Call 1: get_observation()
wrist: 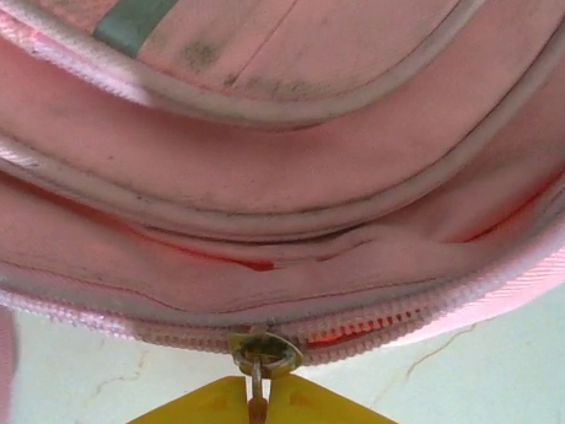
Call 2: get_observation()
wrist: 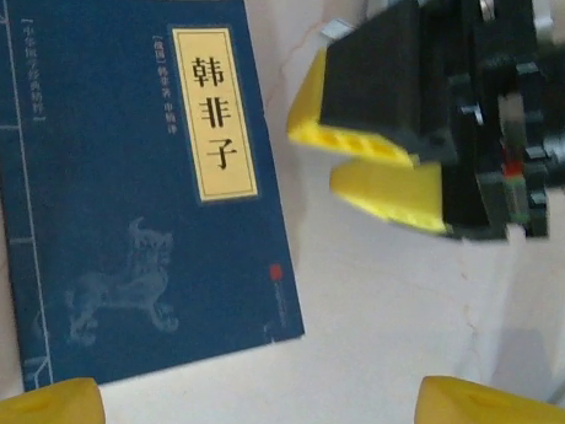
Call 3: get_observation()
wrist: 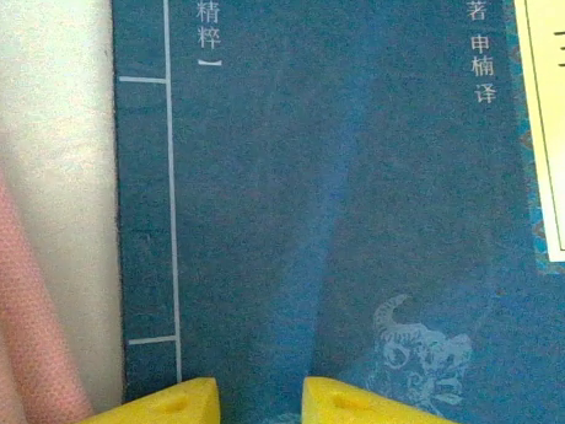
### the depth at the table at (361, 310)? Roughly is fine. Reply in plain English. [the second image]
The table at (361, 310) is at a depth of 29cm.

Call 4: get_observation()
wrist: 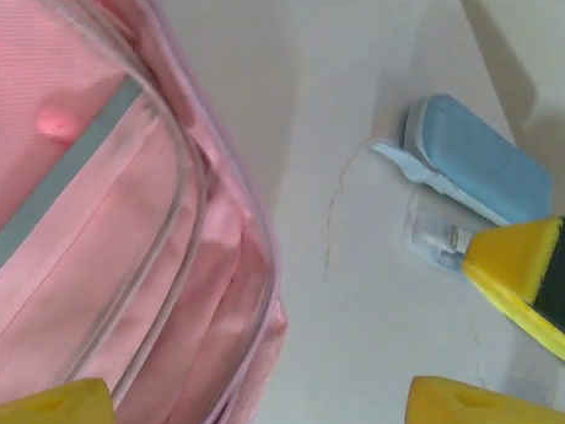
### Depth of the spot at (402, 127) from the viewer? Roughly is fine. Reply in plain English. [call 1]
The spot at (402, 127) has a depth from the camera of 12cm.

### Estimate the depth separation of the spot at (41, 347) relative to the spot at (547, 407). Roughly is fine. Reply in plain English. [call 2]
Relative to the spot at (547, 407), the spot at (41, 347) is further back by 11cm.

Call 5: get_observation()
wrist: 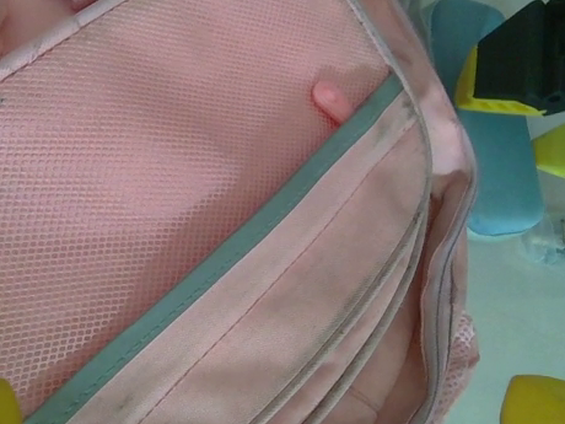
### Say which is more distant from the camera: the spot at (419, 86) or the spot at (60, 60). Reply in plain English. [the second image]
Between the spot at (419, 86) and the spot at (60, 60), the greater distance from the camera belongs to the spot at (60, 60).

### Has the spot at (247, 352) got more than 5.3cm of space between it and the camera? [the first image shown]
yes

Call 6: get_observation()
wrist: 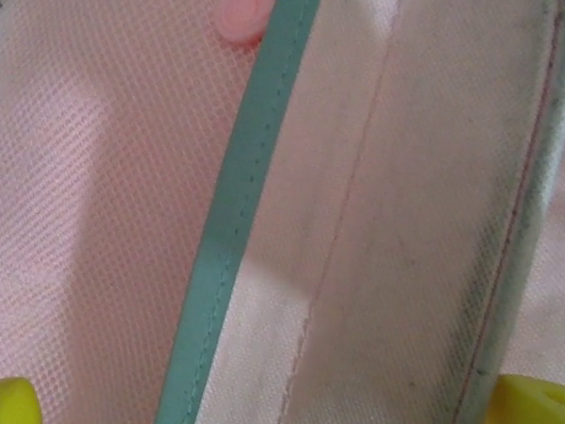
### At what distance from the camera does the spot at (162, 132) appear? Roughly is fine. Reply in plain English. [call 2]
The depth of the spot at (162, 132) is 23cm.

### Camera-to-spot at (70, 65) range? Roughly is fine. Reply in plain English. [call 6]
The depth of the spot at (70, 65) is 13cm.

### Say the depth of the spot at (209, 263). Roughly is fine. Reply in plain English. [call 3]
The spot at (209, 263) has a depth from the camera of 9cm.

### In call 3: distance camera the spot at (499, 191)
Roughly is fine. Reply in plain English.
The spot at (499, 191) is at a depth of 11cm.

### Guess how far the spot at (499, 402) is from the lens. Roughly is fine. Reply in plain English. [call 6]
Relative to the camera, the spot at (499, 402) sits at a depth of 9cm.

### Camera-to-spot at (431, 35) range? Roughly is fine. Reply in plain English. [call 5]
Relative to the camera, the spot at (431, 35) sits at a depth of 35cm.

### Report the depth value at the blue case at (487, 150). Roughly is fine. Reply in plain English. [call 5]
The z-distance from the camera to the blue case at (487, 150) is 33cm.

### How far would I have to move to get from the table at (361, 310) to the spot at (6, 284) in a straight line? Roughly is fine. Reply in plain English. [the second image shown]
A straight line from the table at (361, 310) to the spot at (6, 284) would be 19cm long.

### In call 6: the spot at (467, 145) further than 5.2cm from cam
yes

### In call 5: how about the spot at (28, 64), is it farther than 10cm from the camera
yes

